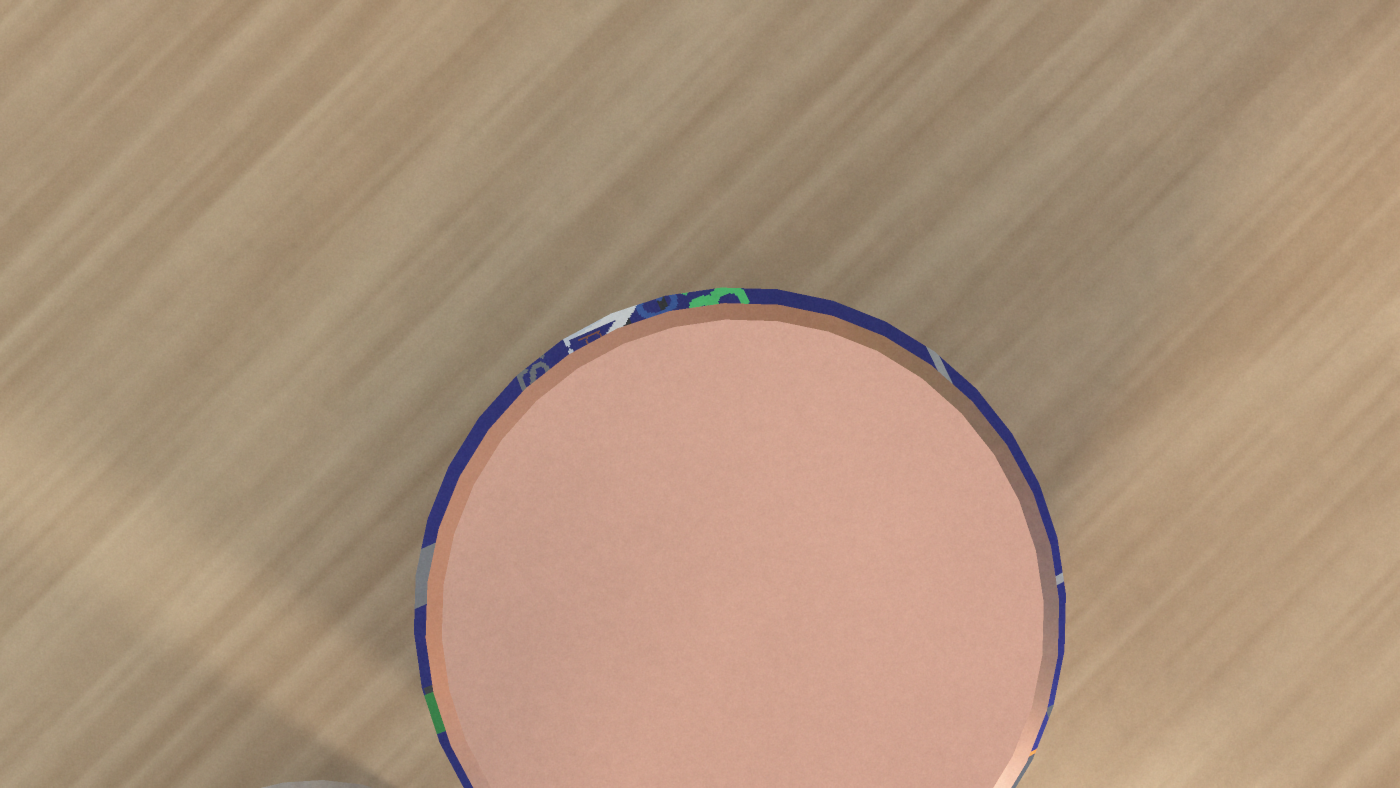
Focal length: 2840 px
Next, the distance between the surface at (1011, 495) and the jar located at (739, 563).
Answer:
3.2 cm
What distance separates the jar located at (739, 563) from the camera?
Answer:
32.0 cm
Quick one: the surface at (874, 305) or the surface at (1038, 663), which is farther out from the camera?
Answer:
The surface at (874, 305)
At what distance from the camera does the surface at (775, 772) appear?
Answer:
31.9 cm
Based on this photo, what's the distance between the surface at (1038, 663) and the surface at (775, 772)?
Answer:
3.2 cm
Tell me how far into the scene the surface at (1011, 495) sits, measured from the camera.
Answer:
32.1 cm
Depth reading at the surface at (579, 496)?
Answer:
32.1 cm
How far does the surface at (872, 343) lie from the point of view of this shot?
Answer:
32.2 cm
